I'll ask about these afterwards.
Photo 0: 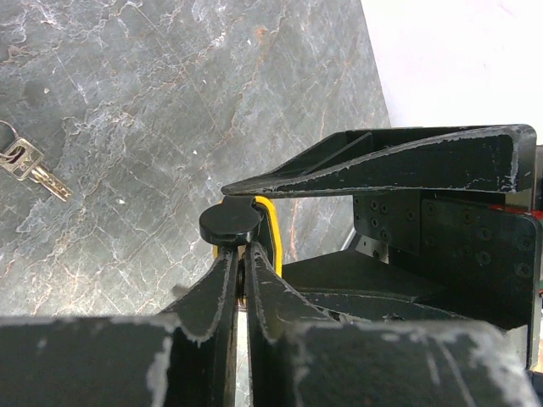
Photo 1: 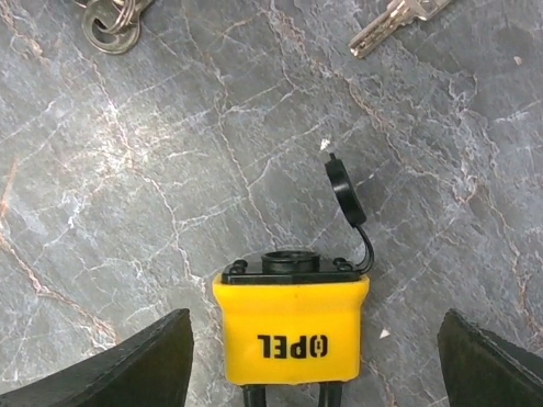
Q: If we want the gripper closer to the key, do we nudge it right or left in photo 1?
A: left
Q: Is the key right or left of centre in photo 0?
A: left
